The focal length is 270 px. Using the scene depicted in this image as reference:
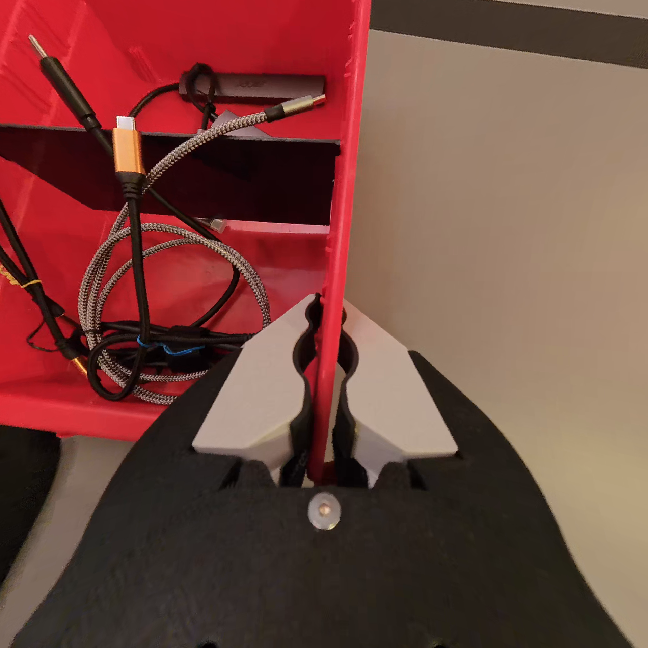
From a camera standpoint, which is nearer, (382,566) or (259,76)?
(382,566)

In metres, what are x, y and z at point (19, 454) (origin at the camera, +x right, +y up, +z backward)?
(-0.201, -0.086, -0.180)

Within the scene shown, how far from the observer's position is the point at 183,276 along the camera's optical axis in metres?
0.204

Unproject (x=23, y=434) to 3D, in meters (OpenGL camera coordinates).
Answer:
(-0.201, -0.074, -0.182)

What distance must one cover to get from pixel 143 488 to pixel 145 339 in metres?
0.108

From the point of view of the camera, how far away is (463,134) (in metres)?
0.212

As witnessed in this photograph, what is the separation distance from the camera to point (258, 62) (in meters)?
0.214

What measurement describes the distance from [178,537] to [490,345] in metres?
0.197

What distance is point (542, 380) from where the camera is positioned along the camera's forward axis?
17.9cm

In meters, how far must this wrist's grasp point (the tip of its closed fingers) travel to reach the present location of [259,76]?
0.205

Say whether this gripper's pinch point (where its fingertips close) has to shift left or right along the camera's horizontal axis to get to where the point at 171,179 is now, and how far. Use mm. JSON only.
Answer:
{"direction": "left", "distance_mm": 89}

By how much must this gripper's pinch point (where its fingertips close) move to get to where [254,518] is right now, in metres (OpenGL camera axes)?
(-0.013, -0.050, 0.104)

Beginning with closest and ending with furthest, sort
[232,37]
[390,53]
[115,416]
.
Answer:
1. [115,416]
2. [232,37]
3. [390,53]

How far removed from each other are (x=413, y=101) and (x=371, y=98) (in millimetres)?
33

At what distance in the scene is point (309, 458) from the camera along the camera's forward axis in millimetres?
99

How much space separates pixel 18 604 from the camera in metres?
0.178

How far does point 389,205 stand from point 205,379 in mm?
185

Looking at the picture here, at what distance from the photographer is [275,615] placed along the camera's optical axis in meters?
0.038

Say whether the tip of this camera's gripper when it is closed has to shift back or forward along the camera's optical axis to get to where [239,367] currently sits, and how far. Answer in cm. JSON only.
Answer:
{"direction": "back", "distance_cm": 6.6}

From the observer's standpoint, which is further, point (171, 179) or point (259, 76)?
point (259, 76)

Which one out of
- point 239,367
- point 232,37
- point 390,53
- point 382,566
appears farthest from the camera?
point 390,53

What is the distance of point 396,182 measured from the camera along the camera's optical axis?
209mm

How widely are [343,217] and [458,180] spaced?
0.514ft

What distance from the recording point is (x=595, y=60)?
0.215m

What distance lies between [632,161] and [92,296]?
38.0 centimetres

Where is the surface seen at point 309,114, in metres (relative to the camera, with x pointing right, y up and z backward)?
(-0.012, 0.168, -0.219)

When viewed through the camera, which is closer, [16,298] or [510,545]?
[510,545]
